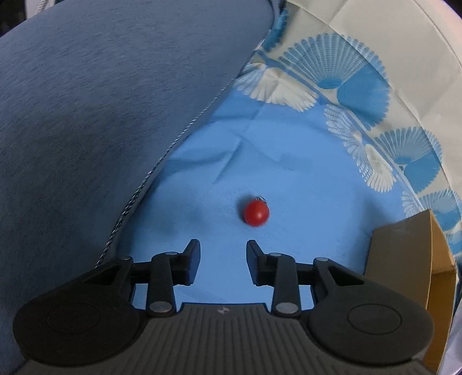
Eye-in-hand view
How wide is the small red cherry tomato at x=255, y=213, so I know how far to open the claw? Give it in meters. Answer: That'd be about 0.031 m.
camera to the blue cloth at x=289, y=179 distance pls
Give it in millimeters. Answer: Its depth is about 306 mm.
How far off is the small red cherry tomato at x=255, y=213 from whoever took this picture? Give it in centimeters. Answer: It's roughly 24.7 cm from the lens.
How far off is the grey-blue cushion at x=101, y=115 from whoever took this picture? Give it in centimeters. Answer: Close to 10.1 cm.
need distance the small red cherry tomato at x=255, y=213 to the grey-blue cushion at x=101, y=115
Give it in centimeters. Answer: Just about 19.2 cm.
